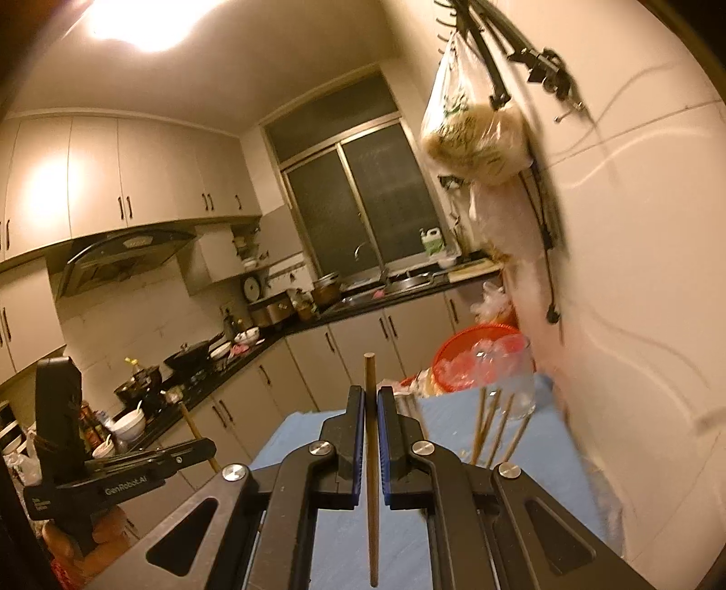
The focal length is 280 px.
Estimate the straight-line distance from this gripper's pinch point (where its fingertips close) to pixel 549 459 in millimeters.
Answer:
413

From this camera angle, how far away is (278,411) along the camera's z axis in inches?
63.59

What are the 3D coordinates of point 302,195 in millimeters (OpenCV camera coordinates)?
(-545, -1062, 2161)

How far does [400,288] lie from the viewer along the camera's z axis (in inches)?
68.75

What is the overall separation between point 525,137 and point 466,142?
0.131 m

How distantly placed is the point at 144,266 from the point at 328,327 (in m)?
1.283

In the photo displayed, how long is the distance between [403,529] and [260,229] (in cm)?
241.0

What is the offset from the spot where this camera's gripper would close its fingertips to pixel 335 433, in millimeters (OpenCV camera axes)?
(-12, 2, -39)

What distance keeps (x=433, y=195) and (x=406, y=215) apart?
0.875 ft

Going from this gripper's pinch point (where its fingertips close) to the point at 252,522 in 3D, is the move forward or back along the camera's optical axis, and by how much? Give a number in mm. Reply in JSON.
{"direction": "back", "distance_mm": 70}

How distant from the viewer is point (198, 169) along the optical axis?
1500 mm

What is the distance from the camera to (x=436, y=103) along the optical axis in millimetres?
449

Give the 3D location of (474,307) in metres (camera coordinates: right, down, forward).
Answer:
(0.538, -0.067, 1.324)

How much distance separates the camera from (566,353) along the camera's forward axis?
1.984 ft

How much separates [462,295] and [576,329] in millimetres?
973

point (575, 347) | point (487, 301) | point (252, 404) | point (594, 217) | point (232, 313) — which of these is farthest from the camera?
point (232, 313)

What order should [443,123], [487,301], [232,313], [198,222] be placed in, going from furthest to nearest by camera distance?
[232,313]
[198,222]
[487,301]
[443,123]

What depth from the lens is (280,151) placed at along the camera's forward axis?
6.769 feet

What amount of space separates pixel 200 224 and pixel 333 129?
4.274 feet

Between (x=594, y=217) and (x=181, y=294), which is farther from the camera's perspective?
(x=181, y=294)

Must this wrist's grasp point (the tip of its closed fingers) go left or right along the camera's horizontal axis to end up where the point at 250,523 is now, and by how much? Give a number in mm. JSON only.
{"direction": "left", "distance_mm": 34}

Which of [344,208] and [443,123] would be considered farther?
[344,208]

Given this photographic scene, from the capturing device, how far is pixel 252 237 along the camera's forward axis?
7.374 feet

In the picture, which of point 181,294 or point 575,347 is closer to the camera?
point 575,347

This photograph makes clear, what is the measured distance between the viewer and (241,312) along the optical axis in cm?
219.1

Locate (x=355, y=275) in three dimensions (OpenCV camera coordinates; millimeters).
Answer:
(-92, -368, 2283)

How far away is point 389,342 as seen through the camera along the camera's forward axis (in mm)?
1681
